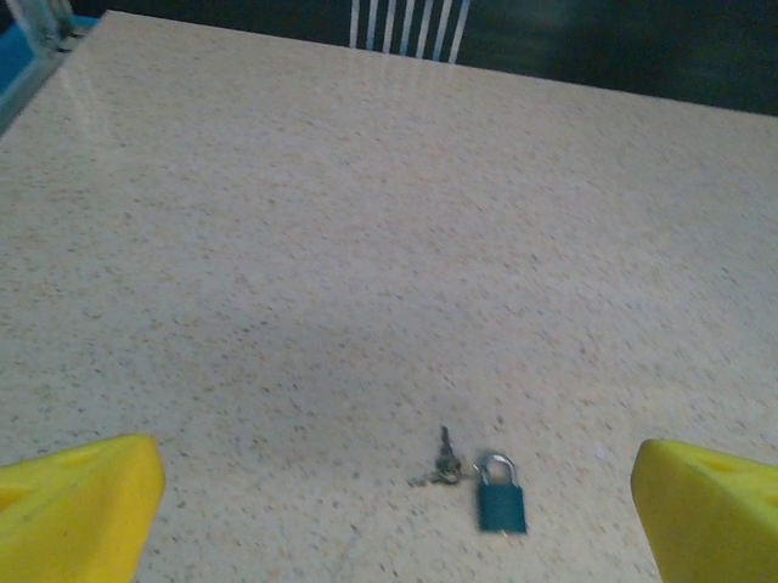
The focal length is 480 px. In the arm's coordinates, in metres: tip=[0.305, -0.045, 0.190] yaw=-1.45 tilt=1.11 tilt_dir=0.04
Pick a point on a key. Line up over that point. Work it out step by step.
Key: at (444, 464)
Spot straight below the gripper: (339, 567)
Offset right in the picture ≈ 0.057 m
Offset up in the picture ≈ 0.054 m
Picture right, in the arm's axes = (cos(yaw), sin(yaw)) = (cos(-1.45), sin(-1.45)) = (0.121, -0.993)
Picture up, in the arm's axes = (-sin(yaw), cos(yaw)) = (0.993, 0.121)
Move = offset right × picture right + offset up × picture up = 0.057 × (0.121, -0.993) + 0.054 × (0.993, 0.121) = (0.061, -0.050) m
New position = tip + move = (0.305, -0.045) + (0.061, -0.050) = (0.366, -0.095) m
Distance to move = √(0.061² + (-0.050)²) = 0.079 m
Lined up before the move (within 0.02 m)? 0.079 ≥ 0.02, so no
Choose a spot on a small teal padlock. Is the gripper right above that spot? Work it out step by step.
Small teal padlock: at (501, 498)
Spot straight below the gripper: (339, 567)
Offset right in the picture ≈ 0.086 m
Offset up in the picture ≈ 0.034 m
Picture right, in the arm's axes = (cos(yaw), sin(yaw)) = (cos(-1.45), sin(-1.45)) = (0.121, -0.993)
Picture up, in the arm's axes = (-sin(yaw), cos(yaw)) = (0.993, 0.121)
Move = offset right × picture right + offset up × picture up = 0.086 × (0.121, -0.993) + 0.034 × (0.993, 0.121) = (0.044, -0.081) m
New position = tip + move = (0.305, -0.045) + (0.044, -0.081) = (0.349, -0.126) m
Distance to move = √(0.044² + (-0.081)²) = 0.092 m
Lined up (within 0.02 m)? 0.092 ≥ 0.02, so no
